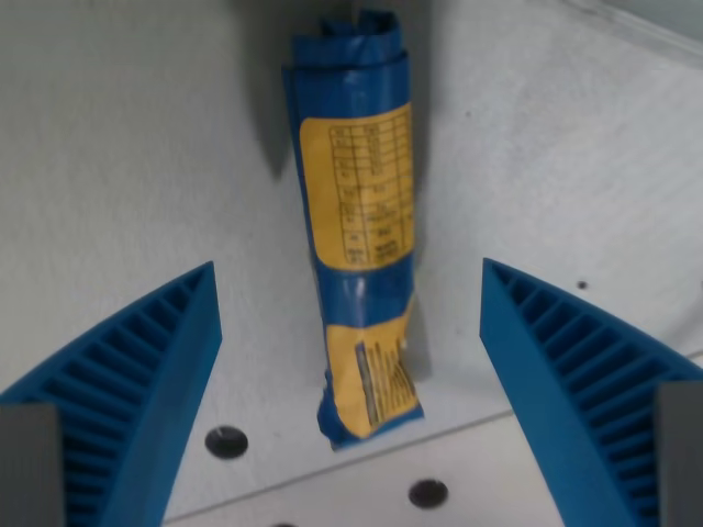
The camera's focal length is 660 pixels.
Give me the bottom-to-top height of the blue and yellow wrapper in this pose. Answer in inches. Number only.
1.3
